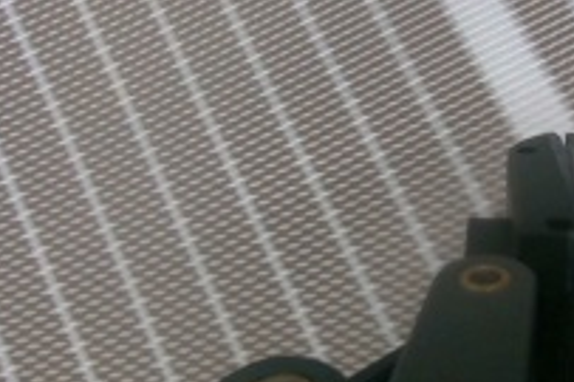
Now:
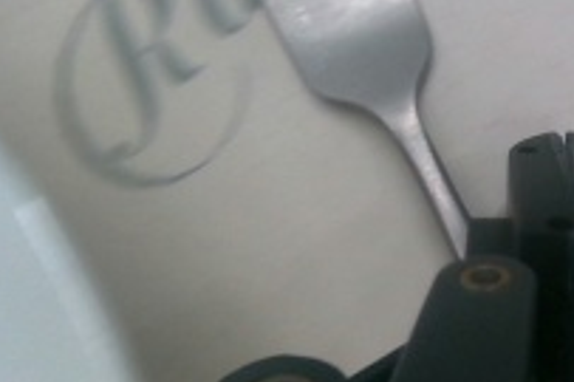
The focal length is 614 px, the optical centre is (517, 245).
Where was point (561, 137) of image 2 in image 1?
moved
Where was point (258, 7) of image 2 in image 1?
out of view
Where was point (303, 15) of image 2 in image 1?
out of view
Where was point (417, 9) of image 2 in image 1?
out of view
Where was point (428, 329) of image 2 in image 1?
on the gripper
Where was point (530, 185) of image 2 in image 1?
on the gripper
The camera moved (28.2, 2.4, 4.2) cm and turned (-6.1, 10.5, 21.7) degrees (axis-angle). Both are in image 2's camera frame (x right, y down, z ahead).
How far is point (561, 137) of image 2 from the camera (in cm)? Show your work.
In image 1: it moved, so can't triangulate
Depth by eye ≈ 11.4 cm
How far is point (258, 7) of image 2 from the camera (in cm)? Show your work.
In image 1: out of view, so can't triangulate
Depth by eye ≈ 10.8 cm
